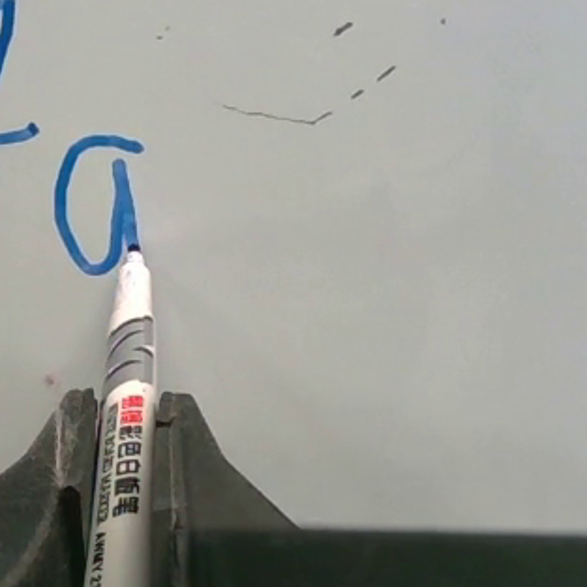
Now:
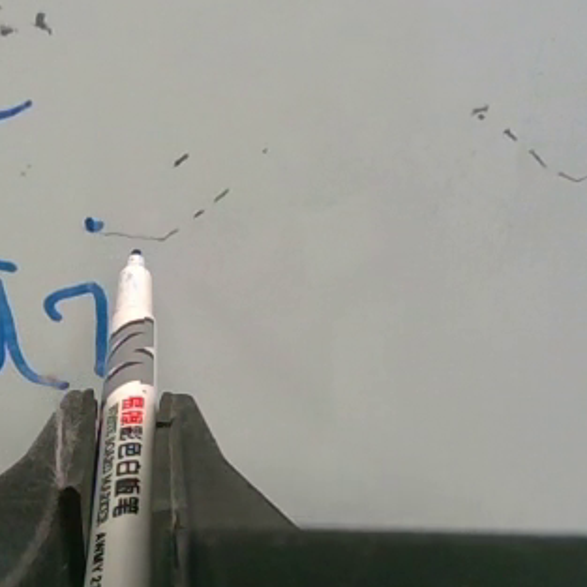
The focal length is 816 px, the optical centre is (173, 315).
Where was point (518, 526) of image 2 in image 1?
out of view
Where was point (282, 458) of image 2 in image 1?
[425, 382]
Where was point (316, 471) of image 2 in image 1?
[462, 399]
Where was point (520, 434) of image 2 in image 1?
out of view
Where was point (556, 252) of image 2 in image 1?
out of view
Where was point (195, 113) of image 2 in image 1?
out of view
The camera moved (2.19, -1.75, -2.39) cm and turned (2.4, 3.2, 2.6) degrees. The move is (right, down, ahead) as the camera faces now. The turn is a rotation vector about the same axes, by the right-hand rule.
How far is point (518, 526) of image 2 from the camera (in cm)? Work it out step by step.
In image 1: out of view, so can't triangulate
Estimated depth ≈ 23.7 cm
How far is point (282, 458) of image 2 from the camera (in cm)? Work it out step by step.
In image 1: (425, 382)
Lens distortion: small
Without the rotation = (425, 382) rotated by (-2.4, -3.2, -2.6) degrees = (380, 405)
Shift in x = 380 − 282 = 98 px
Pixels from centre = 380 − 173 = 207 px
Depth = (focal length × move right − pixels from centre × move ahead) / shift = (816 × 2.19 − 207 × (-2.39)) / 98 = (1787.04 − (-494.73)) / 98 = 2281.77 / 98 = 23.3 cm
